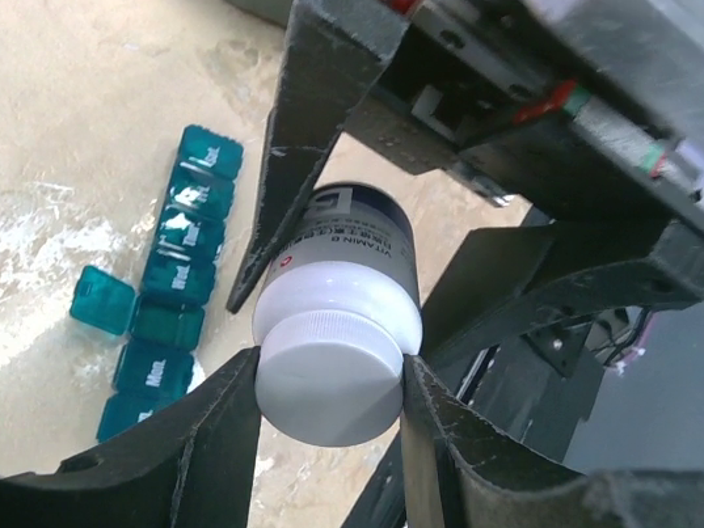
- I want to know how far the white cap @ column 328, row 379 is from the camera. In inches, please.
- approx. 5.0 inches
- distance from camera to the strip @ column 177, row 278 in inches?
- approx. 11.8 inches
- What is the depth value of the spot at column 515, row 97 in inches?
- approx. 4.9 inches
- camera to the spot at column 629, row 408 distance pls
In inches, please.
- approx. 20.3 inches
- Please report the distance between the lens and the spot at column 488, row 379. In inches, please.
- approx. 17.0 inches
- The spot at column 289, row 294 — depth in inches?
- approx. 5.5 inches
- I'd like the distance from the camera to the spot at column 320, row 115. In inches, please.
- approx. 5.0 inches
